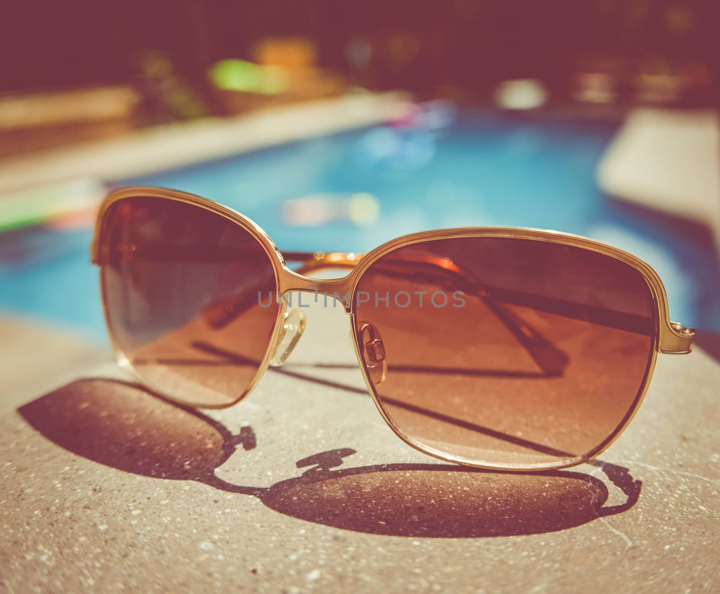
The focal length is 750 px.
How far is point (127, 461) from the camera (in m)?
0.137
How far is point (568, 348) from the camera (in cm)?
14.8
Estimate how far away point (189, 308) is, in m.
0.171
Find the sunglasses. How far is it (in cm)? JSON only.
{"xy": [412, 326], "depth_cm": 15.6}
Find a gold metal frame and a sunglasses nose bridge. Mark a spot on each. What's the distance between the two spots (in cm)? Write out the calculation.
Gold metal frame: at (350, 282), depth ≈ 15.3 cm
Sunglasses nose bridge: at (318, 288), depth ≈ 15.4 cm
Gap across the image ≈ 0.7 cm
Depth gap = 15.4 - 15.3 = 0.1 cm
Total distance = sqrt(gap across the image^2 + depth gap^2) = sqrt(0.7^2 + 0.1^2) = 0.7 cm
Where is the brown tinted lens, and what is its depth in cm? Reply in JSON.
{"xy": [506, 345], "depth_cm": 15.0}
